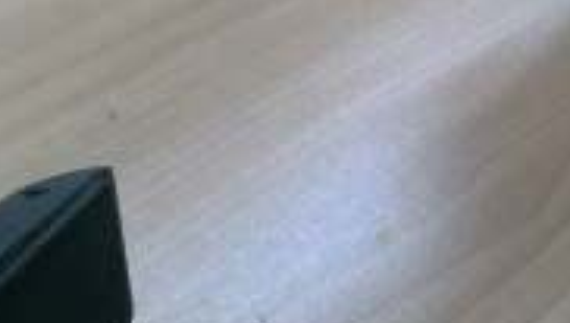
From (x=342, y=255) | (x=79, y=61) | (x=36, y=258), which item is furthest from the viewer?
(x=79, y=61)

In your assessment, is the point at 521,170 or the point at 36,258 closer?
the point at 36,258

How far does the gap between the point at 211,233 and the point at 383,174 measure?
0.046 metres

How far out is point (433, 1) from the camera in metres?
0.199

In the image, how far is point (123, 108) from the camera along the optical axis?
0.614 feet

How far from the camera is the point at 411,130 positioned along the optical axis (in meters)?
0.182

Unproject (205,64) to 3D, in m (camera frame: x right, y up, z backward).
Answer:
(-0.021, 0.026, -0.192)

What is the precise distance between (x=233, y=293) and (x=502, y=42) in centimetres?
10.3

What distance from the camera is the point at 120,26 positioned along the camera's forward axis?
198 millimetres

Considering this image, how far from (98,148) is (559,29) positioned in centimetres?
13.2

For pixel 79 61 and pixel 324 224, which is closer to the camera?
pixel 324 224

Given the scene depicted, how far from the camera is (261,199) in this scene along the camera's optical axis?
0.576 ft

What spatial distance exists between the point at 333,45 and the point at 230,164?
0.149ft

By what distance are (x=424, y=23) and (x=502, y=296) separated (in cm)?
8.2

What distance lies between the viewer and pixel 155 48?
19.4 centimetres

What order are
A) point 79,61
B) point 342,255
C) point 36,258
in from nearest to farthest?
point 36,258, point 342,255, point 79,61

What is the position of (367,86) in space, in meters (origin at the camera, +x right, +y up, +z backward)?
(0.023, 0.020, -0.188)

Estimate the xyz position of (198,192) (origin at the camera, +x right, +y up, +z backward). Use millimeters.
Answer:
(-21, -8, -177)

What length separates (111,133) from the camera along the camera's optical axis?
0.184m

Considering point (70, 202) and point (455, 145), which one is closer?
point (70, 202)

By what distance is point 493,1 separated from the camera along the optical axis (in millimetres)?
198

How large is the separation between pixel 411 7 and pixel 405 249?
7.3 centimetres

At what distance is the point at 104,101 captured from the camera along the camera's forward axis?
7.41 inches
